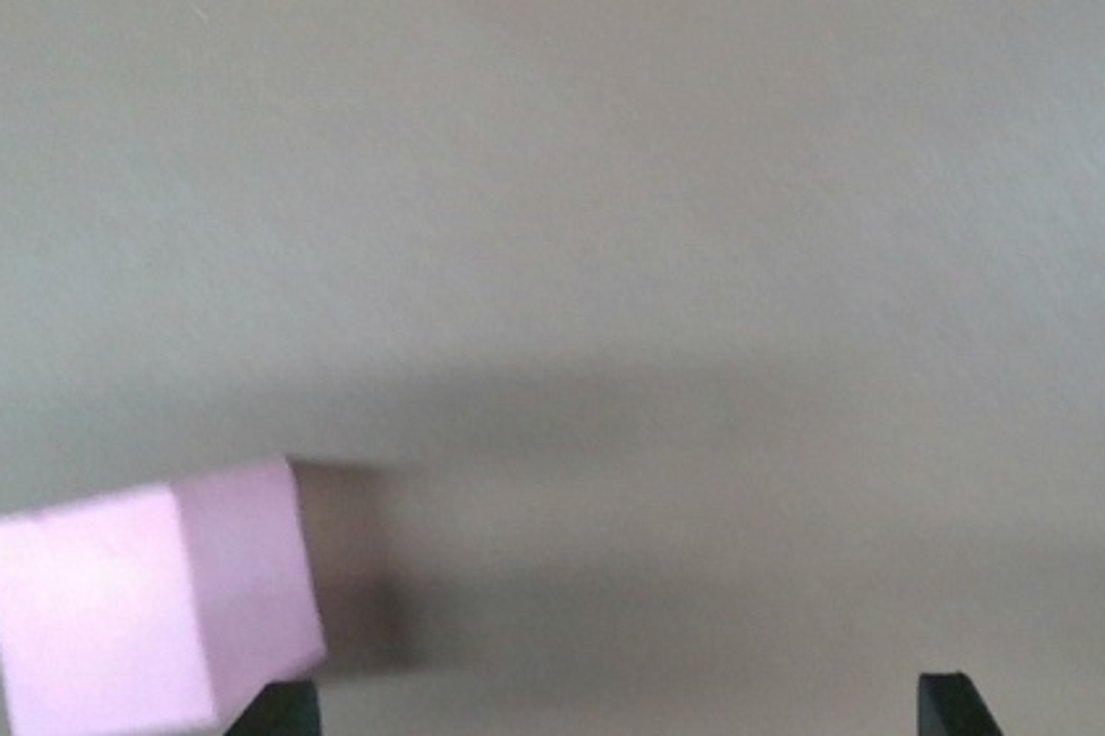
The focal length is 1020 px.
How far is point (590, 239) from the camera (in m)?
0.303
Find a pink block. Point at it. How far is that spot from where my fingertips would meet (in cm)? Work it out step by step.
Where the fingertips would meet: at (623, 690), depth ~ 16.4 cm
Pink block: at (150, 606), depth ~ 26.4 cm
Forward = object depth - fingertip depth = 26.4 - 16.4 = 10.0 cm
Right of the fingertips ~ -13.1 cm
Down from the fingertips ~ 1.5 cm
Total distance = sqrt(forward**2 + right**2 + down**2) = sqrt(10.0**2 + (-13.1)**2 + 1.5**2) = 16.5 cm
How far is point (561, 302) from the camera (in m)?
0.304
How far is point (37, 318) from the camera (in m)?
0.329
